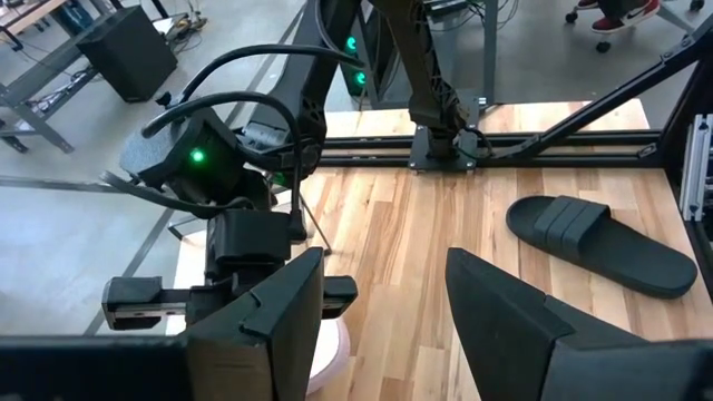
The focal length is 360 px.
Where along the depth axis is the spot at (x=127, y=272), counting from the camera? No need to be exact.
Depth: 198 cm.
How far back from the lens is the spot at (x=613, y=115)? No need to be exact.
69 cm, roughly.
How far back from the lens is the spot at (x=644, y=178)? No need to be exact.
The spot at (x=644, y=178) sits about 59 cm away.
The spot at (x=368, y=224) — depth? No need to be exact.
The spot at (x=368, y=224) sits about 68 cm away.
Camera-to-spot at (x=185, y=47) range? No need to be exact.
Looks like 372 cm.
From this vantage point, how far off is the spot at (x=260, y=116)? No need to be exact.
I'd say 29 cm.
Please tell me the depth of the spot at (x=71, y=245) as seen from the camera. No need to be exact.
I'd estimate 223 cm.
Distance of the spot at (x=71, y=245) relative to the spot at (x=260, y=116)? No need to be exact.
Roughly 262 cm in a straight line.
